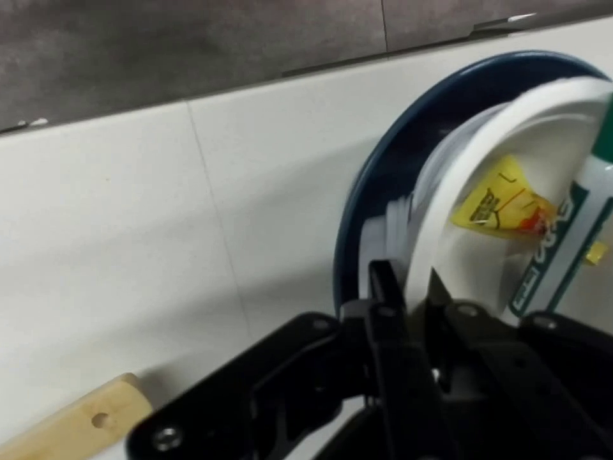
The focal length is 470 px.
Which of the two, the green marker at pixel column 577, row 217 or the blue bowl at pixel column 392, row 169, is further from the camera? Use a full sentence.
Between the green marker at pixel column 577, row 217 and the blue bowl at pixel column 392, row 169, the more distant from the lens is the blue bowl.
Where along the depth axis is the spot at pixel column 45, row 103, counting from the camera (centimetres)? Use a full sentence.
The z-distance from the camera to the spot at pixel column 45, row 103 is 92.3 centimetres.
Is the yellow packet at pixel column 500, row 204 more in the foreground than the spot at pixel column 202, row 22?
yep
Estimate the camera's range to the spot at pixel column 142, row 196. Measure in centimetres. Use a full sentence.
Measured from the camera, the spot at pixel column 142, row 196 is 21.4 centimetres away.
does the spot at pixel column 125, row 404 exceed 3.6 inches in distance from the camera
yep
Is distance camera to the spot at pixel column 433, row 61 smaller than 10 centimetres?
nope
